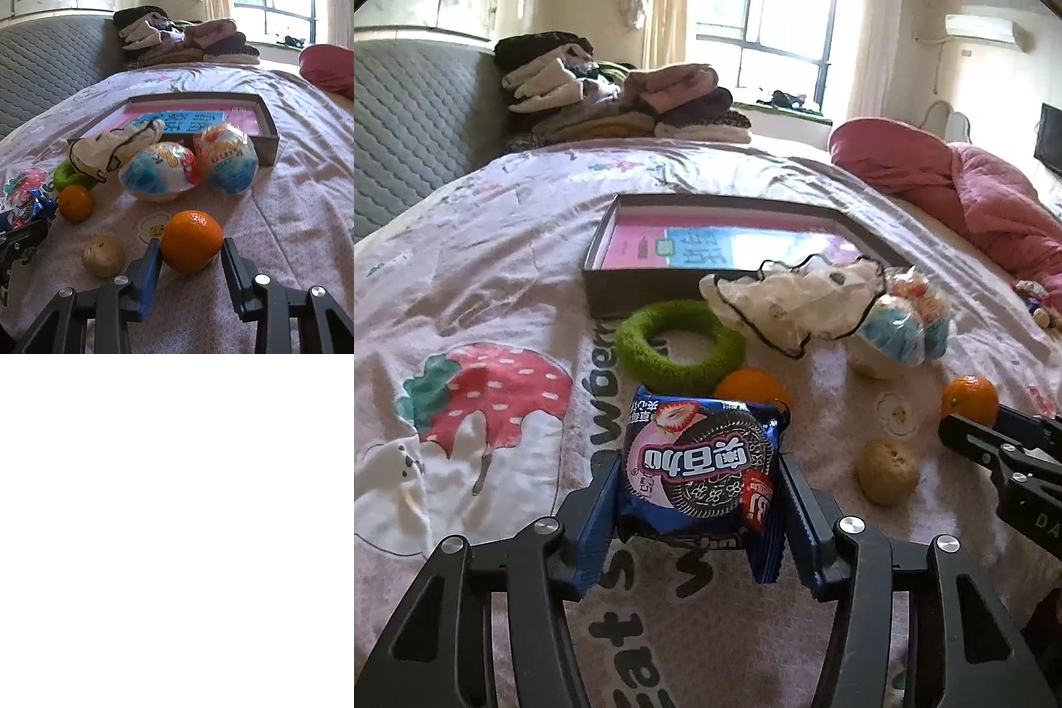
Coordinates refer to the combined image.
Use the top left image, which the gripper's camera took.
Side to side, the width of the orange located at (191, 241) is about 33 mm.
